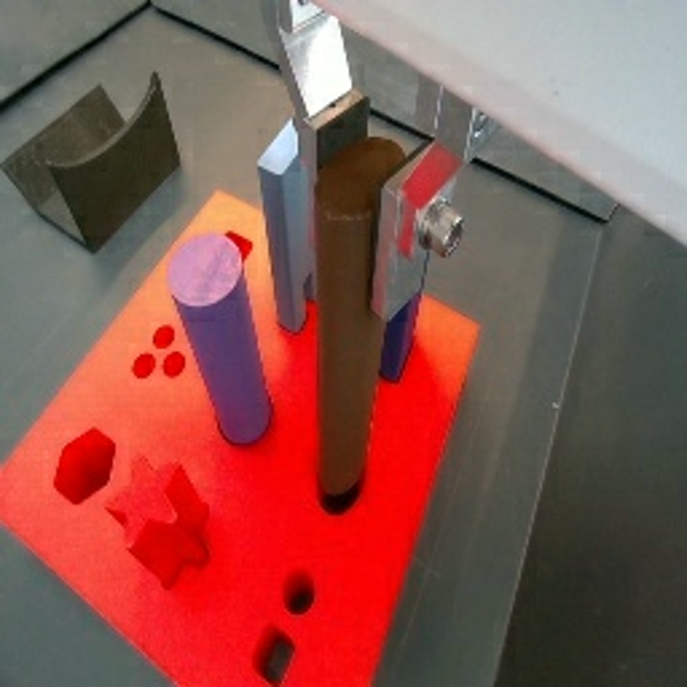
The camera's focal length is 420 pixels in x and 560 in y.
**How far off is the spot at (191, 52) from whoever took this picture? Round it. Answer in a sentence.**
The spot at (191, 52) is at a depth of 54 cm.

**Tell me how far it is between the spot at (162, 406) and the spot at (191, 52). Round it. Answer in a sentence.**
In the real scene, the spot at (162, 406) and the spot at (191, 52) are separated by 43 cm, point to point.

**Can you see whether the spot at (511, 232) or the spot at (669, 554) is farther from the camera? Answer in a sentence.**
Looking at the spot at (511, 232) and the spot at (669, 554), the one further back is the spot at (511, 232).

**In terms of distance to the camera, which is greater: the spot at (395, 89) or the spot at (669, 275)? Answer in a sentence.**
Of the two, the spot at (395, 89) and the spot at (669, 275), the farther is the spot at (395, 89).

